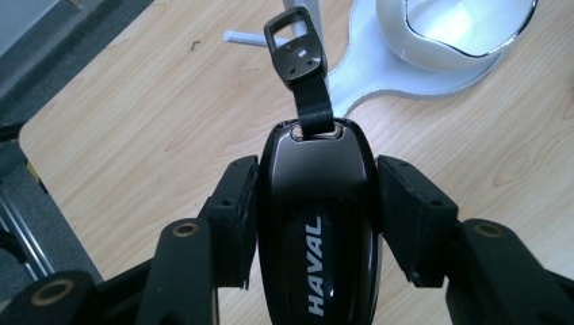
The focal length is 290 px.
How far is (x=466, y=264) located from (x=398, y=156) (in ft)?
0.891

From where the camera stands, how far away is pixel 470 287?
2.38 inches

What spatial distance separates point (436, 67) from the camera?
0.273m

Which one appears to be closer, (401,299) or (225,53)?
(401,299)

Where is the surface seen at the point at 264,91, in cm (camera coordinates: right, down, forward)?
(-2.7, -8.6, 35.6)

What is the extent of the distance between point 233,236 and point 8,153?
1.507 metres

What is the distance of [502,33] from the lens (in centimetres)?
26.2

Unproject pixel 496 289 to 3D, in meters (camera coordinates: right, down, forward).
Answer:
(0.037, 0.022, 0.052)

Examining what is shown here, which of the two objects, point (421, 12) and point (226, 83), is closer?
point (421, 12)

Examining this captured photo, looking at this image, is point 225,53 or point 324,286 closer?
point 324,286

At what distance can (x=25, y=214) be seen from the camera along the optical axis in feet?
3.697

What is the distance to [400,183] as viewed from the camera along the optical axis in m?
0.083

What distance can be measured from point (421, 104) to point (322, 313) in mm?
291

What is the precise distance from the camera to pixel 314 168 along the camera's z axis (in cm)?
9.1

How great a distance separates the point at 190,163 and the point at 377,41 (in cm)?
26.2

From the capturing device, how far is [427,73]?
0.316m

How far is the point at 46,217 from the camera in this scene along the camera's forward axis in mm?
1107

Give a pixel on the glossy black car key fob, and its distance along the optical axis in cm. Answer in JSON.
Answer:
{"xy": [316, 224], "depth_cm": 9.0}
